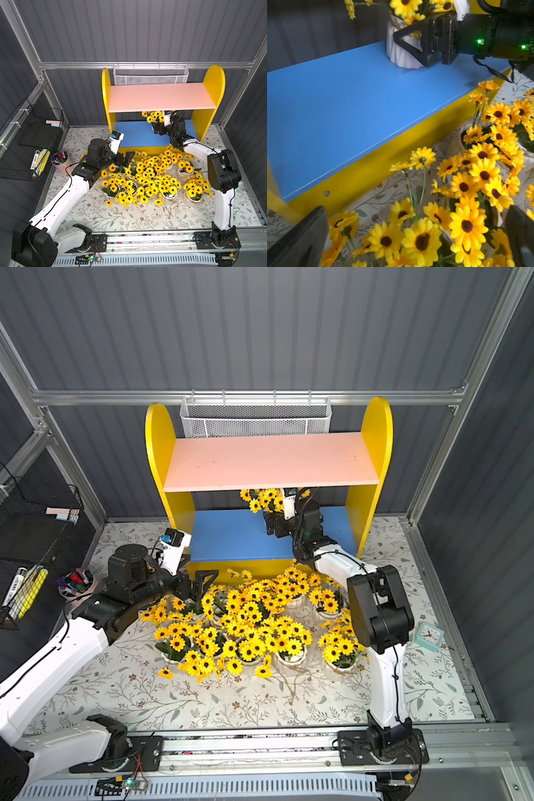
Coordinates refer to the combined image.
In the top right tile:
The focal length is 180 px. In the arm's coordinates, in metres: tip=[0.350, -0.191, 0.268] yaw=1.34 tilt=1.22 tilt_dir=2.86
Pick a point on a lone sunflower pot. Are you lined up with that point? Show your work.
Lone sunflower pot: at (400, 57)
Spot straight below the gripper: (401, 249)
Error right in the image ~ -0.016 m
Error up in the image ~ 0.274 m
Image right, in the arm's axes = (cos(yaw), sin(yaw)) = (cos(1.34), sin(1.34)) = (0.229, 0.973)
Image up, in the arm's axes = (-sin(yaw), cos(yaw)) = (-0.973, 0.229)
Move = error right * image right + error up * image up = -0.016 * (0.229, 0.973) + 0.274 * (-0.973, 0.229) = (-0.270, 0.047) m
Target = tip + move = (0.350, -0.191) + (-0.270, 0.047) = (0.080, -0.144) m
Distance to move = sqrt((-0.270)**2 + 0.047**2) = 0.274 m
Lined up (within 0.02 m)? 0.274 >= 0.02, so no
